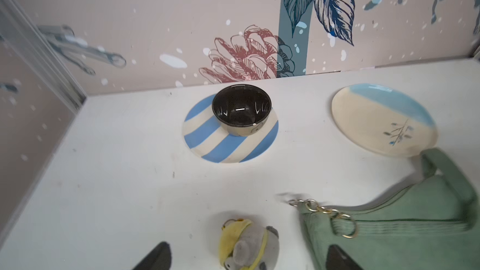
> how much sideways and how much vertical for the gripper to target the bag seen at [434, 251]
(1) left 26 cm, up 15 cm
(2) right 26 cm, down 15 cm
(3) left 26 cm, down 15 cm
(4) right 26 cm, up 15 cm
2
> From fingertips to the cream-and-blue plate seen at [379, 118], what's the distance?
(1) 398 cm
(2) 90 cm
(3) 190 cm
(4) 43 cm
4
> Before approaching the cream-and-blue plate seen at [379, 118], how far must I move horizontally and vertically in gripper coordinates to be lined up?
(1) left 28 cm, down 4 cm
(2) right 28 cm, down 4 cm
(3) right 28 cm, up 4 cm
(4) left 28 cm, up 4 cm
2
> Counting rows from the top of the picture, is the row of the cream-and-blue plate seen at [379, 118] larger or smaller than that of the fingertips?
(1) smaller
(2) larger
1
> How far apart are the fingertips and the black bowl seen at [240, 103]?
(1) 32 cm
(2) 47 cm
1
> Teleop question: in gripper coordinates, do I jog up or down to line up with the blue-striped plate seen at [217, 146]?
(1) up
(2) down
2
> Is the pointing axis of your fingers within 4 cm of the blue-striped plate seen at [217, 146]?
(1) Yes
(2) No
2
